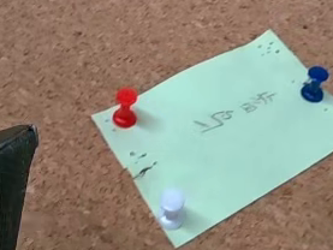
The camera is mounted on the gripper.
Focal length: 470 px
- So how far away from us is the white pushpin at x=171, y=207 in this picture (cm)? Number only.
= 12.3
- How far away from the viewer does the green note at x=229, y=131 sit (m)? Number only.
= 0.151
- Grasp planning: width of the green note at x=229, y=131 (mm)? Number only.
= 71
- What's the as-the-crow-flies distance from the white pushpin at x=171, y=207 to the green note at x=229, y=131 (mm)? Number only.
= 38
